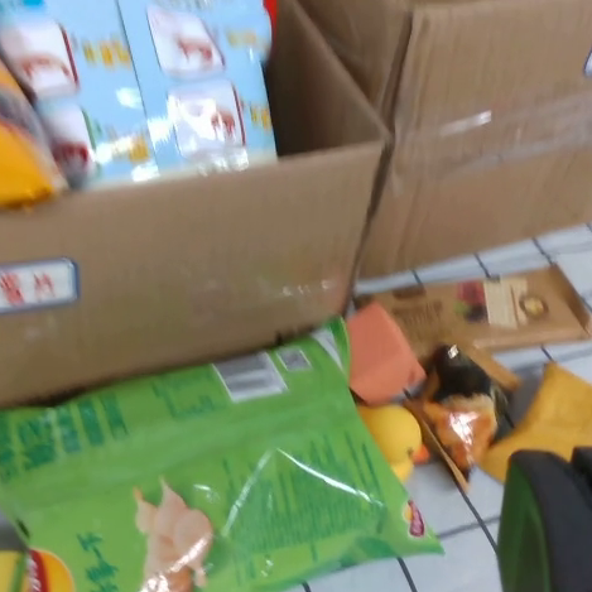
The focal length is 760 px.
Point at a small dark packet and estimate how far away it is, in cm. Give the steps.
Location: (463, 400)
Opposite edges: (420, 396), (498, 430)
Size in the image = √((498 − 420)² + (430 − 396)²) = 85 px
Physical size ≈ 4.3 cm
Distance = focal length × physical size / size in the image = 760 × 4.3 / 85 = 38.4 cm
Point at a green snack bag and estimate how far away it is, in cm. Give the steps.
Location: (211, 485)
Opposite edges: (19, 531), (372, 442)
Size in the image = √((372 − 19)² + (531 − 442)²) = 364 px
Physical size ≈ 15.6 cm
Distance = focal length × physical size / size in the image = 760 × 15.6 / 364 = 32.6 cm
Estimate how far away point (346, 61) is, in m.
0.388
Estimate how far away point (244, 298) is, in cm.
37.2
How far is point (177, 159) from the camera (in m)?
0.346
